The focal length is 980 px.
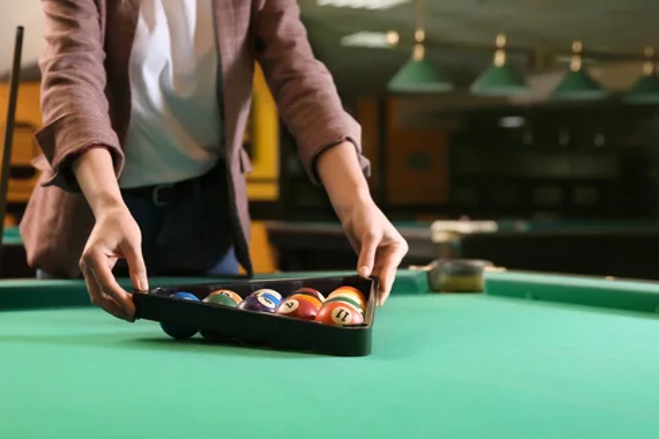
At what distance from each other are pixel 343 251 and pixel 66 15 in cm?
362

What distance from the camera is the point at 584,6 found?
26.4ft

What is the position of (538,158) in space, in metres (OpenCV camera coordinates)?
(3.14, -0.92, 14.74)

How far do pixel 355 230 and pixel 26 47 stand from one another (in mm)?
6515

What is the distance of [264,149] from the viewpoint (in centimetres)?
1029

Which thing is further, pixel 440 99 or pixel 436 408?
pixel 440 99

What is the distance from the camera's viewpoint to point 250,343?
1299 millimetres

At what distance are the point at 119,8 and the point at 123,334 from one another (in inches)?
26.8

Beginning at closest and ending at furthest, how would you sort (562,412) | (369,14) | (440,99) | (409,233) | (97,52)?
(562,412) < (97,52) < (409,233) < (369,14) < (440,99)

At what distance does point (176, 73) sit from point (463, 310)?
71 cm

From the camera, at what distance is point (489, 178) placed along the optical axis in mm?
15189

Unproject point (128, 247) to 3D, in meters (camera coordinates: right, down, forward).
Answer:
(-0.27, 0.04, 1.31)

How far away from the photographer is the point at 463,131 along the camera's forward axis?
49.8 ft

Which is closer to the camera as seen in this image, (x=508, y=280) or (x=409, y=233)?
(x=508, y=280)

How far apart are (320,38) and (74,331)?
846 centimetres

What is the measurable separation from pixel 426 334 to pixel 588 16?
7.71m

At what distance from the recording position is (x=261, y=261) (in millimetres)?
8308

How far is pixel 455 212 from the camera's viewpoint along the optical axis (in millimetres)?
14700

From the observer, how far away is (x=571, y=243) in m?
5.10

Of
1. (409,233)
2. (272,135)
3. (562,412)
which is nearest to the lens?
(562,412)

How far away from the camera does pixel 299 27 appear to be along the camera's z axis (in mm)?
1891

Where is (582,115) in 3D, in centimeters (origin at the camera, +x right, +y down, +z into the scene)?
(350, -144, 1354)

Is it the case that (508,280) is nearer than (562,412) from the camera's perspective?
No
